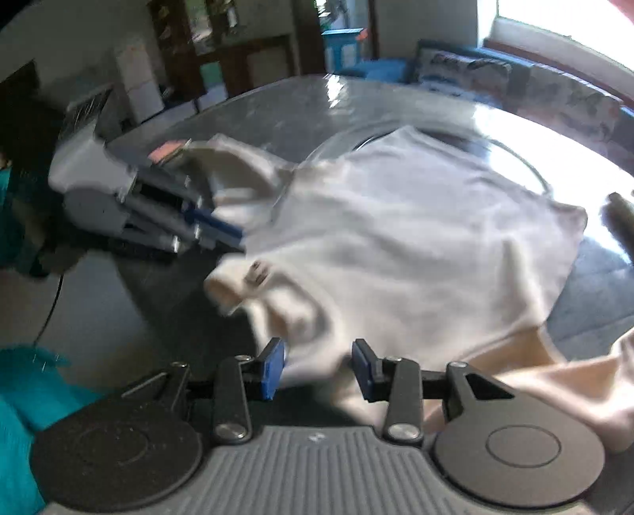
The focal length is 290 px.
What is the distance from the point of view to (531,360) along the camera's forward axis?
0.132 meters

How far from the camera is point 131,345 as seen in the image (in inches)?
7.76

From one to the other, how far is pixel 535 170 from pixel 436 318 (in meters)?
0.312

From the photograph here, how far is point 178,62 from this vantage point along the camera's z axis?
10.081 feet

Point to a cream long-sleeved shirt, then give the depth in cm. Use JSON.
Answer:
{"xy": [416, 258], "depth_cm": 21.1}

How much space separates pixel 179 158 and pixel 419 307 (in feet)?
1.367

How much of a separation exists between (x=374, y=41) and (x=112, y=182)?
242.5cm

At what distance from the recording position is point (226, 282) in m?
0.194

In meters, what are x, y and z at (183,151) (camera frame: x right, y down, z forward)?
(-0.221, -0.203, 0.419)

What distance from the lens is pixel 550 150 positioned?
13.62 inches

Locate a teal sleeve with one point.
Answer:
(23, 396)

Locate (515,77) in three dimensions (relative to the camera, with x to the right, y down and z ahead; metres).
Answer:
(1.176, -1.168, 1.148)

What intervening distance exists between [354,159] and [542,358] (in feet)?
0.932

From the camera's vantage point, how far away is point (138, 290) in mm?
233

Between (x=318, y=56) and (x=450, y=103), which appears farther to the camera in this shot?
(x=318, y=56)

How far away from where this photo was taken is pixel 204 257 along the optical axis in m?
0.249

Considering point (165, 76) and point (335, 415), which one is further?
point (165, 76)

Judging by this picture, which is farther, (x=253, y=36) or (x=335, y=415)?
(x=253, y=36)

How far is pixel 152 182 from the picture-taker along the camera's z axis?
0.643 feet
